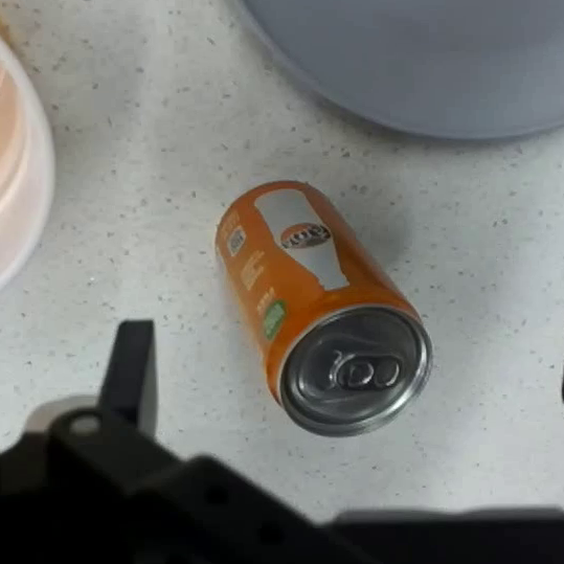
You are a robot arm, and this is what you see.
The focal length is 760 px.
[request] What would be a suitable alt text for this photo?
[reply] An orange drink can lies on its side on a speckled white surface, with part of a grey-blue round object behind it and a black gripper in front.
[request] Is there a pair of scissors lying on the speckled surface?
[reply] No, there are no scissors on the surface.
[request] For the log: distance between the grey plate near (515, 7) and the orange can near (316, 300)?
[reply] 15.9 centimetres
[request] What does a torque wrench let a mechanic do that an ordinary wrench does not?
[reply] It lets the mechanic tighten a bolt to a specific, measured torque.
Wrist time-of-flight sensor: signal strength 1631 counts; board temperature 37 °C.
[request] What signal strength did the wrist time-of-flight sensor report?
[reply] 1631 counts
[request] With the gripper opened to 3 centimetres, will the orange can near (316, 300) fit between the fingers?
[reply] no
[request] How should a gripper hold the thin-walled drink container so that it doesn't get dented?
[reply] Gently, around its sides
